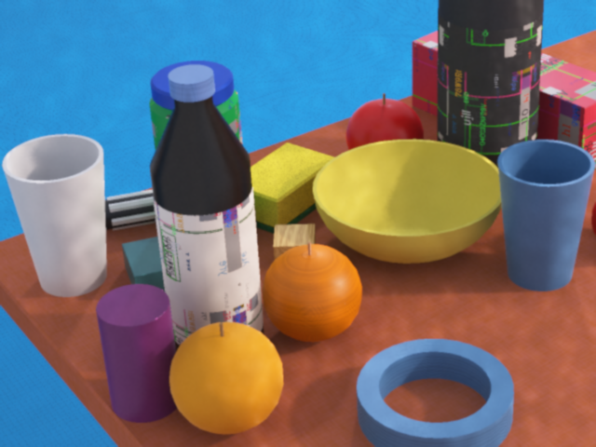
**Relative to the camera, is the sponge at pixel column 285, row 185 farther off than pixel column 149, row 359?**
yep

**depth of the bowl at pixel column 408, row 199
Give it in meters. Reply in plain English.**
The scene depth at the bowl at pixel column 408, row 199 is 1.113 meters.

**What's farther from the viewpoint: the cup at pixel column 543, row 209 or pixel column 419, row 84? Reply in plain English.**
Between the cup at pixel column 543, row 209 and pixel column 419, row 84, the more distant from the lens is pixel column 419, row 84.

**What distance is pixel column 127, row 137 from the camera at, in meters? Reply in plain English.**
From the lens, pixel column 127, row 137 is about 2.646 meters away.

